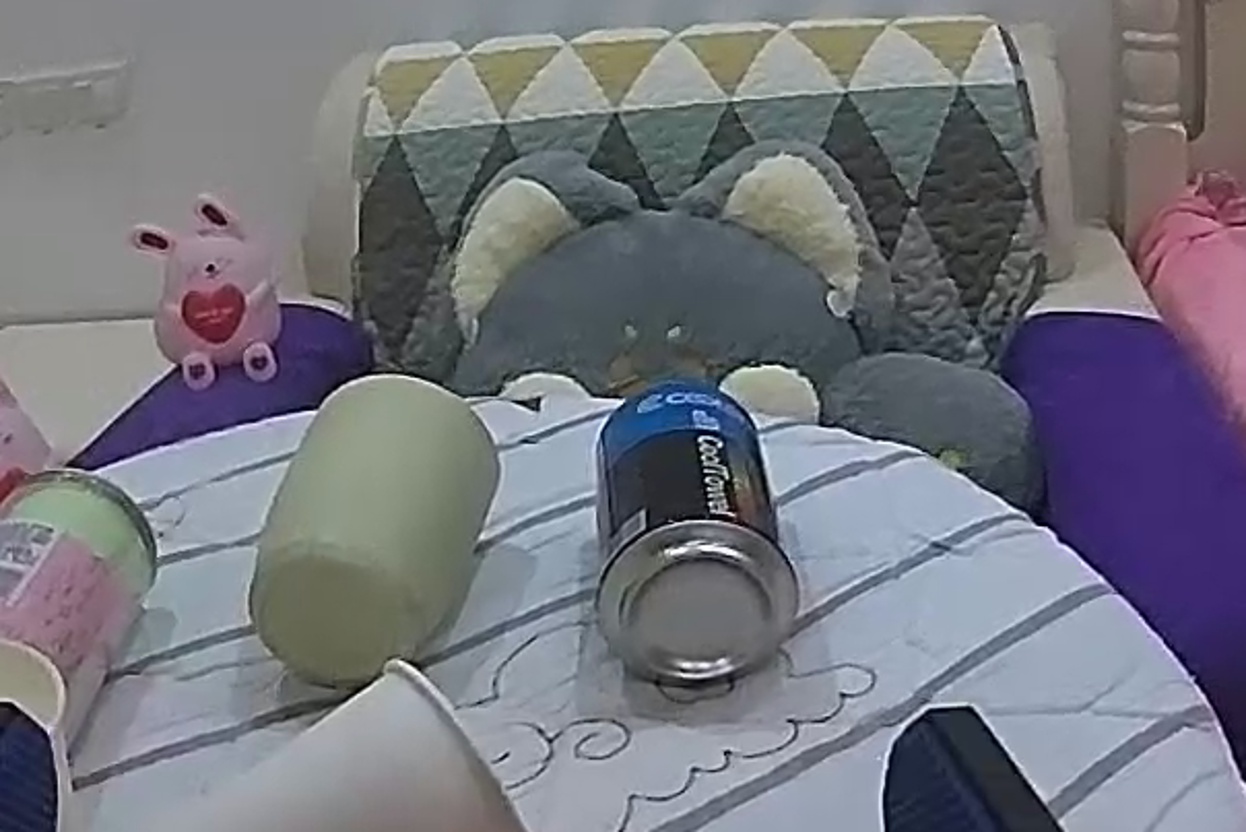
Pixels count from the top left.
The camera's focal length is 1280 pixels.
Is the width of the pale green roll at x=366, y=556 too great for fingers that open to 10 cm?
(a) No
(b) Yes
Answer: (a)
Which way should someone move the pale green roll so it appears centred left-to-right in the photo, with the camera unchanged?
(a) right
(b) left
Answer: (a)
